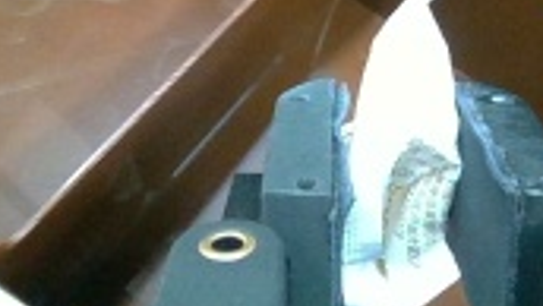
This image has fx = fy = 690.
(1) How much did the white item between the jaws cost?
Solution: Can't tell from the photo.
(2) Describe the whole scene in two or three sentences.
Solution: Two dark grey gripper jaws stand on either side of a thin white item that has a patch of small print on it. Behind them is a brown surface with a pale, shiny area to the left. The picture is somewhat blurry.
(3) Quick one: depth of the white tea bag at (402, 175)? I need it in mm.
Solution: 91
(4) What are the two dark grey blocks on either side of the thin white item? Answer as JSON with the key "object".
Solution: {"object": "gripper jaws"}
